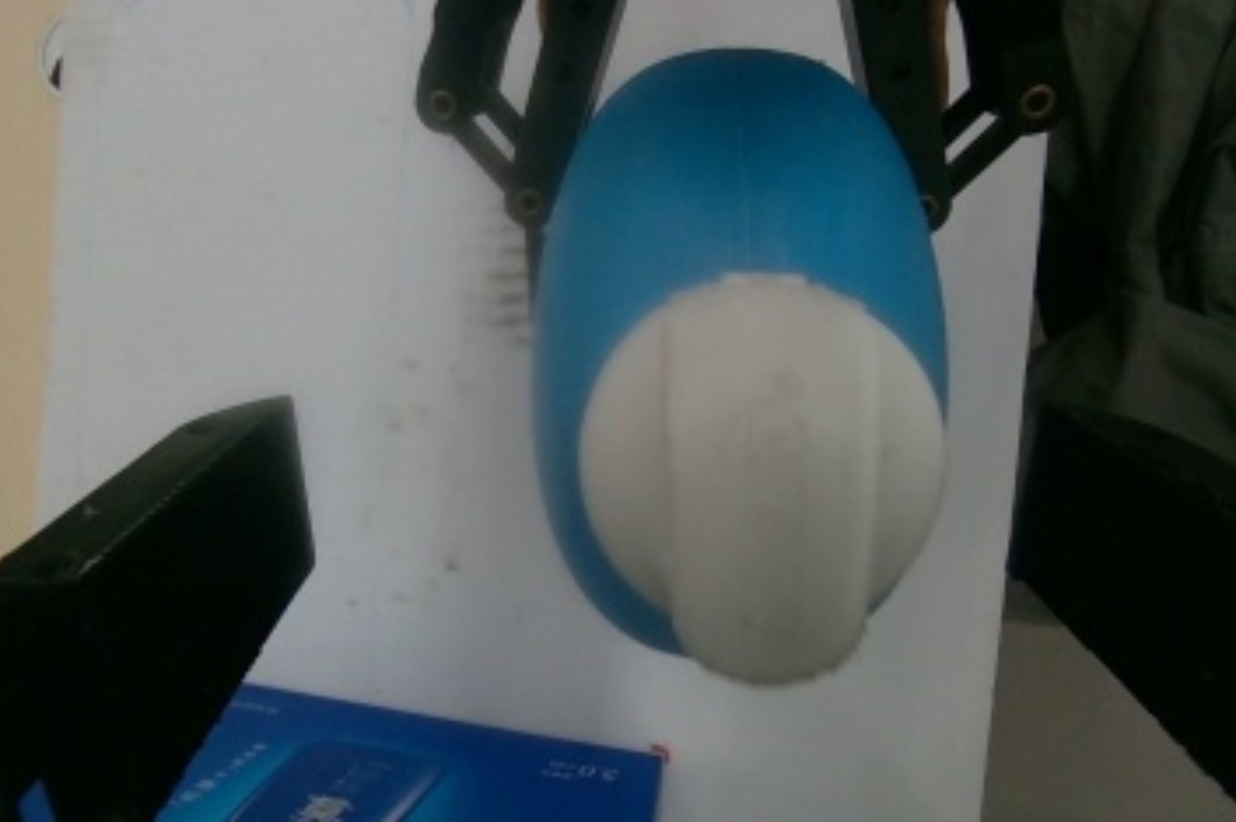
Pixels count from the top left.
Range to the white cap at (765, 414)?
The white cap at (765, 414) lies at roughly 66 mm from the camera.
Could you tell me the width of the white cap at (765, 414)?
The span of the white cap at (765, 414) from edge to edge is 35 mm.
